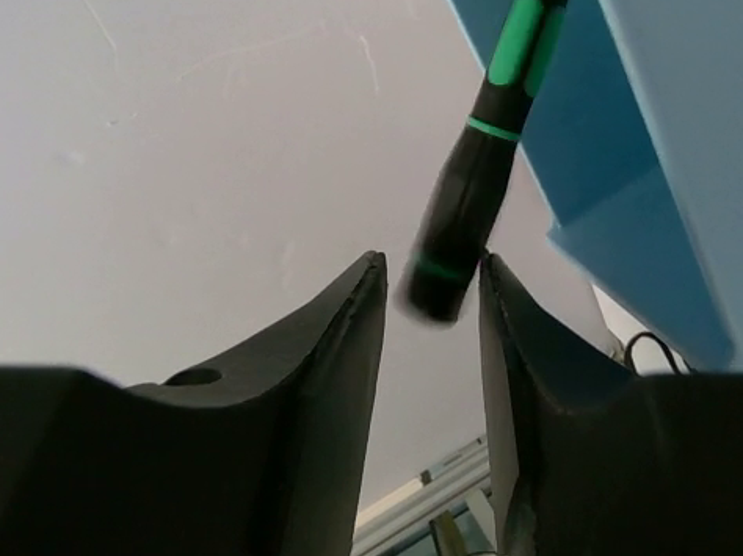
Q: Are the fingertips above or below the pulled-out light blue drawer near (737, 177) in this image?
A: Below.
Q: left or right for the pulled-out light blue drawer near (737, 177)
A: Right.
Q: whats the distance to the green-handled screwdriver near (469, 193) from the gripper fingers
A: 3.0 cm.
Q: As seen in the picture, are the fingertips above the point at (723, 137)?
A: No.
